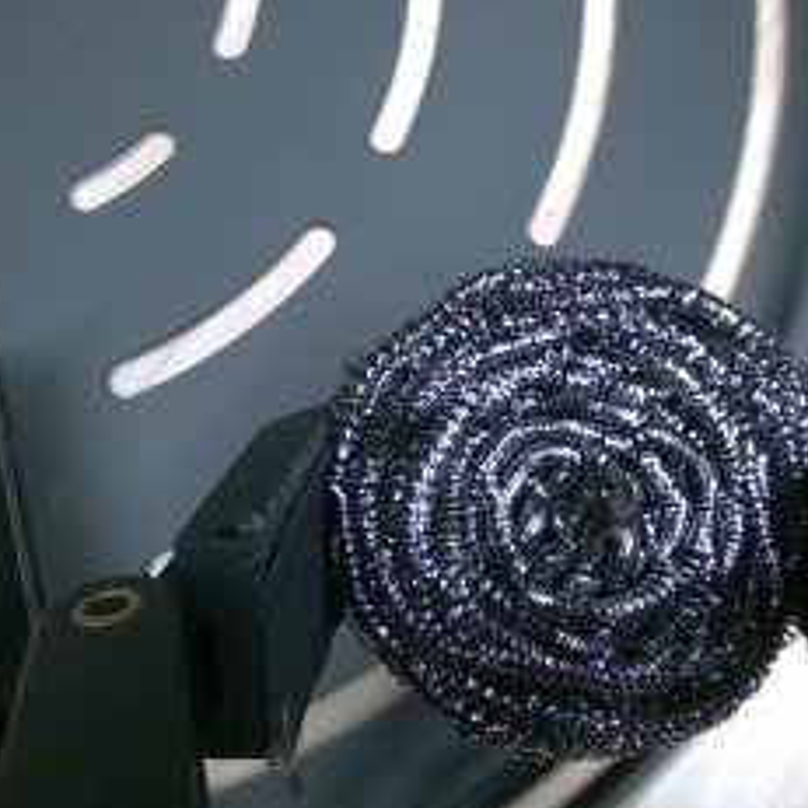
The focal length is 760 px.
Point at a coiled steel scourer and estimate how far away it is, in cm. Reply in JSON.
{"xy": [575, 421], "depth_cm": 8.3}
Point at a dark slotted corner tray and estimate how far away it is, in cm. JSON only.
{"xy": [78, 71], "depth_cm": 16.6}
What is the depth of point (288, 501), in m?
0.08
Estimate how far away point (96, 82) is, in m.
0.17
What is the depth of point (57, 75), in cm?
16.6
